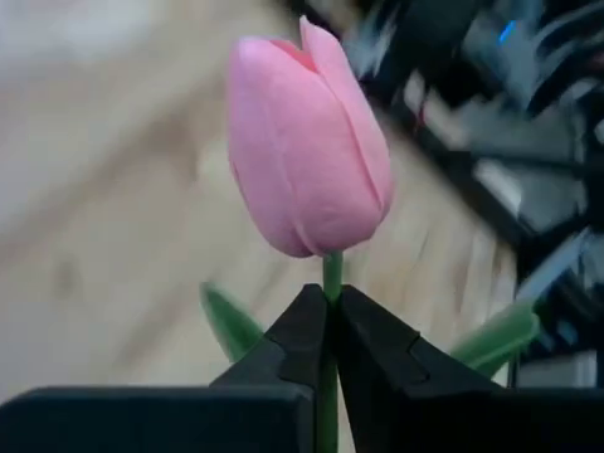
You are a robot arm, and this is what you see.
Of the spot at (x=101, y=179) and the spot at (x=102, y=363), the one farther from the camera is the spot at (x=101, y=179).
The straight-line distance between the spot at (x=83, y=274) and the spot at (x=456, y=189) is 21.8 inches.
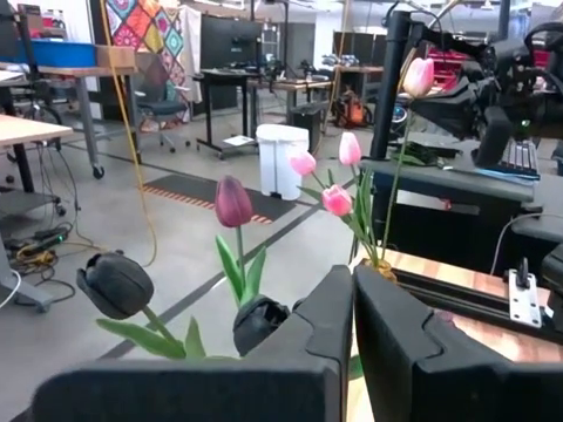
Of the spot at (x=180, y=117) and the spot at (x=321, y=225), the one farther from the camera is the spot at (x=180, y=117).
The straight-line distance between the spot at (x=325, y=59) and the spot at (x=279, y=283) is 171.2 inches.
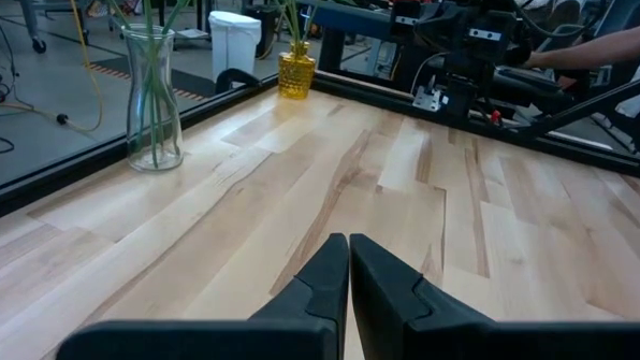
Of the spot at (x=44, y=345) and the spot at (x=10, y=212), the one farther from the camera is the spot at (x=10, y=212).
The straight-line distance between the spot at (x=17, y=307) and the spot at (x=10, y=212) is 4.3 inches.
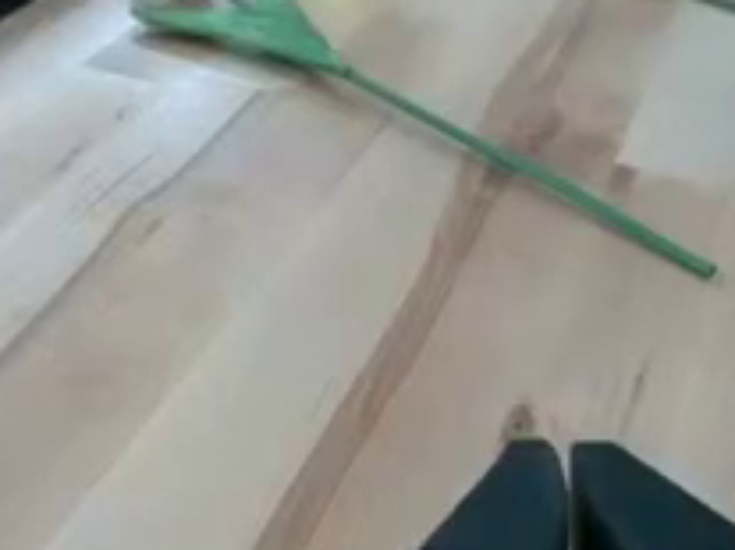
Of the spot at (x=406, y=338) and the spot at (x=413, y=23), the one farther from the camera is the spot at (x=413, y=23).
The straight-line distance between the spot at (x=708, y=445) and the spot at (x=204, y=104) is 9.6 inches.
